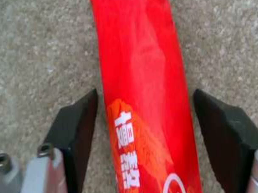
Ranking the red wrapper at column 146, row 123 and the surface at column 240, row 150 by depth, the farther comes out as the red wrapper at column 146, row 123.
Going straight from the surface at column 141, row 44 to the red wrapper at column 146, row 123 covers 3 centimeters.
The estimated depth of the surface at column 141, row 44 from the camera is 11 centimeters.
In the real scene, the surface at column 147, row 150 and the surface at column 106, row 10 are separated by 7 centimeters, point to point.
